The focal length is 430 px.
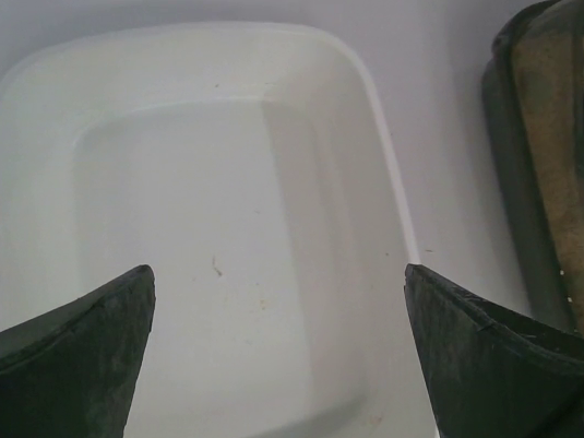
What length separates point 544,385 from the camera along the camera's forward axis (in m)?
0.071

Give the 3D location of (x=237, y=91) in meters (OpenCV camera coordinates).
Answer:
(-0.049, -0.114, 0.379)

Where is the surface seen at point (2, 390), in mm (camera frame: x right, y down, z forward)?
(-48, 28, 68)

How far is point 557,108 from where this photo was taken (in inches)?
13.14

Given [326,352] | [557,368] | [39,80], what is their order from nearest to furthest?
[557,368] → [39,80] → [326,352]

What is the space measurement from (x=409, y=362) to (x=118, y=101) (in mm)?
320

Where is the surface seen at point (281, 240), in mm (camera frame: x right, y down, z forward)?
(-10, 19, 369)

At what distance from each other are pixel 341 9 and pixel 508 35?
0.155 m

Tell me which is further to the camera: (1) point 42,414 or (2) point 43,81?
(2) point 43,81

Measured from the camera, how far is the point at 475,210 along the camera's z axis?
407 mm

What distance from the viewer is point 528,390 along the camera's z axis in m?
0.076

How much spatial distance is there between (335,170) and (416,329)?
0.261 meters

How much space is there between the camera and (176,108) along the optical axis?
37.3cm

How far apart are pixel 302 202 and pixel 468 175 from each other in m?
0.167

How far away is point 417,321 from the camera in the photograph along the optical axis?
0.137 meters

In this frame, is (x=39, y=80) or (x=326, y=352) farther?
(x=326, y=352)

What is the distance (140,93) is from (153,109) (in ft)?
0.058

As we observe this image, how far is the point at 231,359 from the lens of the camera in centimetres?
34.6

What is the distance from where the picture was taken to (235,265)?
359 millimetres

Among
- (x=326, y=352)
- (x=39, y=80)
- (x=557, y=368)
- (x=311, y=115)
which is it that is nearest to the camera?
(x=557, y=368)

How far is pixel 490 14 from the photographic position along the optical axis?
1.467 feet

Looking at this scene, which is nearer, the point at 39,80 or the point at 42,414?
the point at 42,414

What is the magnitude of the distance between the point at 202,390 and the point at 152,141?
0.212 metres
